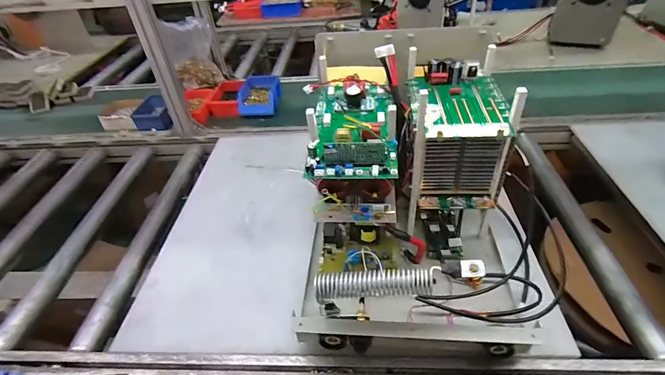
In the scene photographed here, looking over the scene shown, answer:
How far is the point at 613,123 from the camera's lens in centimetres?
87.8

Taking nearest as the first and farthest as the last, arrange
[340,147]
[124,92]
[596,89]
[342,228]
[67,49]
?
[340,147], [342,228], [596,89], [124,92], [67,49]

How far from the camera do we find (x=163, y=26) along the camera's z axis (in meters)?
1.07

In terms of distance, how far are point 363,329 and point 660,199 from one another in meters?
0.67

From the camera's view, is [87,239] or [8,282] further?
[8,282]

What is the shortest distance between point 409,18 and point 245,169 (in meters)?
0.89

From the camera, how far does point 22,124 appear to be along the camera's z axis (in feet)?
3.74

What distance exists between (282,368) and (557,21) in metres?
1.40

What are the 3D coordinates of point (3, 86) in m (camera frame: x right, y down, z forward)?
(-1.071, -0.328, 1.185)

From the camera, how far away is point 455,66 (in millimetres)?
579

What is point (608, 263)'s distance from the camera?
62.9 centimetres

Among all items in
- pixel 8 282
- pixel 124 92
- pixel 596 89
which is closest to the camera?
pixel 8 282

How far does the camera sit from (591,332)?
75.3cm

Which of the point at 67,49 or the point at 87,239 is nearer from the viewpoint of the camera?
the point at 87,239

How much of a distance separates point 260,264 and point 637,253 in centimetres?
86.0

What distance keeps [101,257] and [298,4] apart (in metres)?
1.41

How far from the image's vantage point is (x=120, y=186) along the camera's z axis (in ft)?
2.90

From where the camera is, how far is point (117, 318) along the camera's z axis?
65.2cm

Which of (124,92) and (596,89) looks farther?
(124,92)

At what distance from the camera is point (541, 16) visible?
1.35m

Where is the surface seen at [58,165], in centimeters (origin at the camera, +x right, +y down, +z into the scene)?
(-79.3, -6.3, 105.7)

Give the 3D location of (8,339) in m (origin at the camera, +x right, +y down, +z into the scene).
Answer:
(-0.522, 0.244, 0.594)

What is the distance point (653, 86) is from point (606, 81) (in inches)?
4.55
